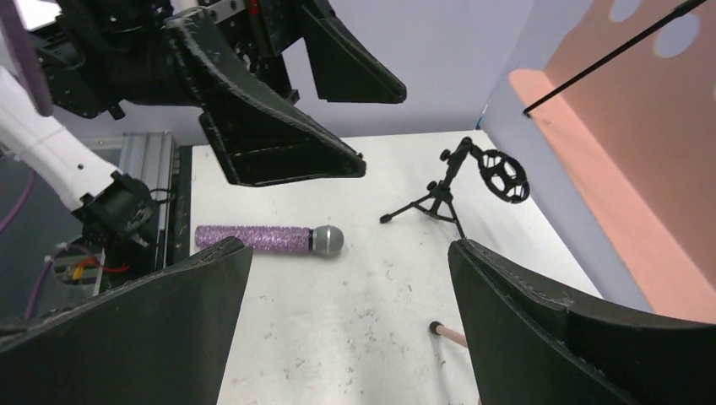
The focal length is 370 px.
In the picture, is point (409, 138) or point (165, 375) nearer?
point (165, 375)

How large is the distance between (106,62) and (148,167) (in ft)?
1.607

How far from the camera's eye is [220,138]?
8.14 inches

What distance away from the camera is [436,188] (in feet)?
2.183

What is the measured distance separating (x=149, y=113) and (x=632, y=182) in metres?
0.788

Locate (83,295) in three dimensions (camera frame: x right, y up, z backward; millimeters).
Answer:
(-395, -136, -526)

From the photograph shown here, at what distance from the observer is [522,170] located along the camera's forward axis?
0.583 metres

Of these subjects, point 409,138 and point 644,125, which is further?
point 409,138

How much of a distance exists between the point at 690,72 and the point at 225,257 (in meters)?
0.215

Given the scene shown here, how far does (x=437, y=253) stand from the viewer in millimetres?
673

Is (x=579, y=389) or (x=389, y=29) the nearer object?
(x=579, y=389)

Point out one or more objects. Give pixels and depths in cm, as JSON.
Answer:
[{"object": "little black mic stand", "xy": [438, 196], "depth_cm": 66.7}]

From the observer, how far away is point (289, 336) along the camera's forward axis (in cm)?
53.4

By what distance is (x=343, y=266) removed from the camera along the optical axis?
625mm

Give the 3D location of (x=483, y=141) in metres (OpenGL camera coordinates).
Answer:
(0.322, 0.152, -0.919)

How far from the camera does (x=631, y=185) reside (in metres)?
0.182

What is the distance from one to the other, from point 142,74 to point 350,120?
62.7 centimetres

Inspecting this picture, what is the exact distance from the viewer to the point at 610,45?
0.207m
